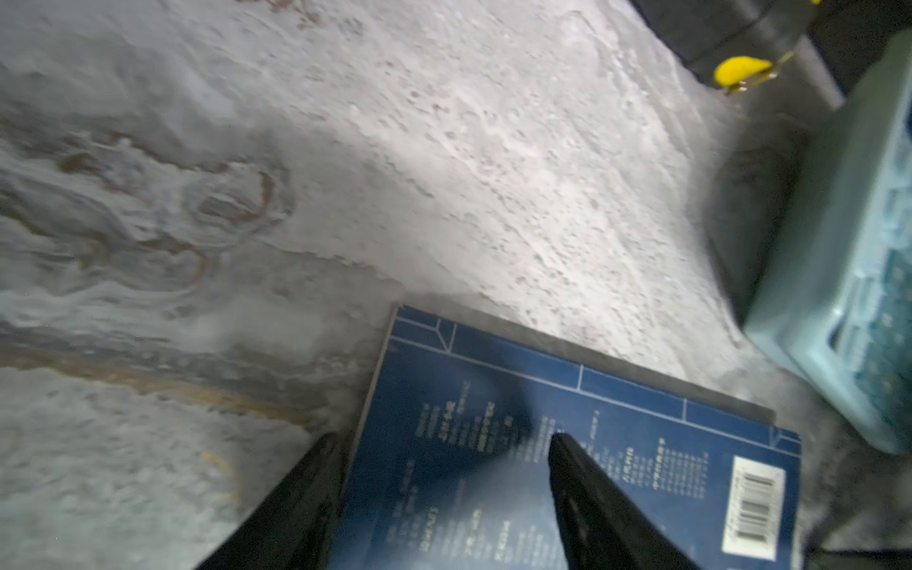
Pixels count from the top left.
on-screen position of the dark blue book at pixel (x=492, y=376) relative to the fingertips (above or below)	above
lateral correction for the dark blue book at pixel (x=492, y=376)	right
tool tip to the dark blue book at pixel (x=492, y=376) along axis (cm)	1.3
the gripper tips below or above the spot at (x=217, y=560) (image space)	above
